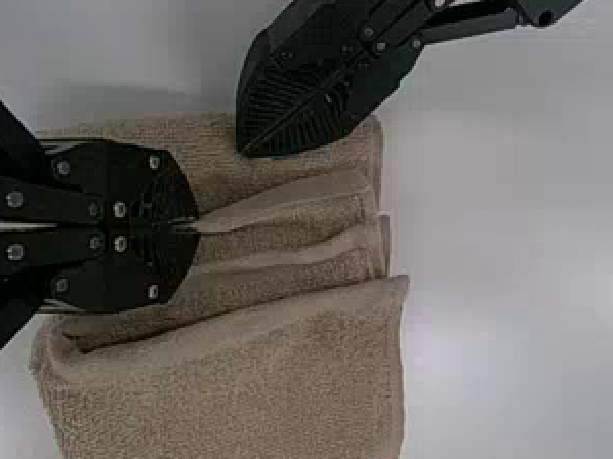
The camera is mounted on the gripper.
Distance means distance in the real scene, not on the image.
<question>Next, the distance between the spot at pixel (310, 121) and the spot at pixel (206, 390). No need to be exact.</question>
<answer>Roughly 6 in in a straight line.</answer>
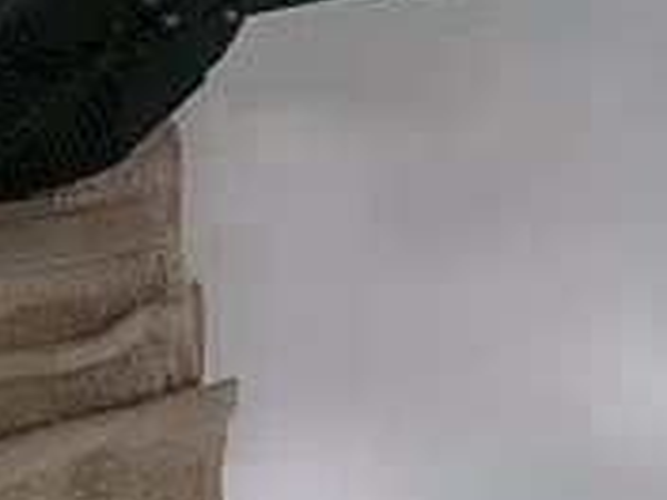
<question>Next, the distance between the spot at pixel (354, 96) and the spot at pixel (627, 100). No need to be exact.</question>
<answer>Roughly 6 in in a straight line.</answer>
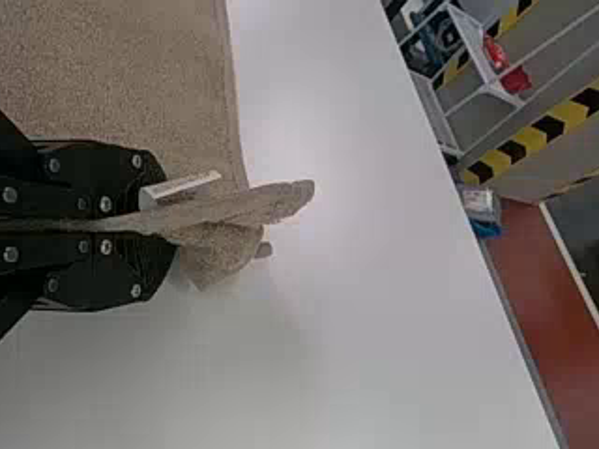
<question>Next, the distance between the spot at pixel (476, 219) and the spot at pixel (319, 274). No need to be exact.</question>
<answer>Roughly 73 in in a straight line.</answer>
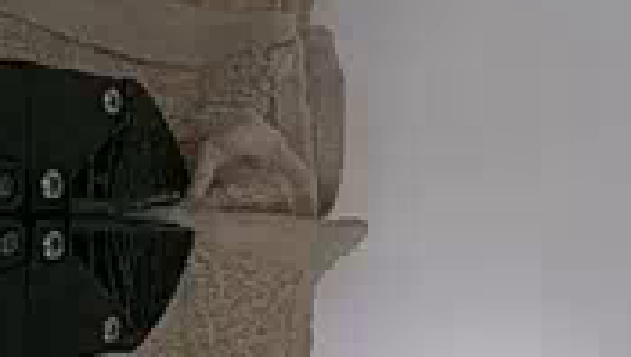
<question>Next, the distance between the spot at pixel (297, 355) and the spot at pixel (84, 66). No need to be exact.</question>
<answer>Roughly 5 in in a straight line.</answer>
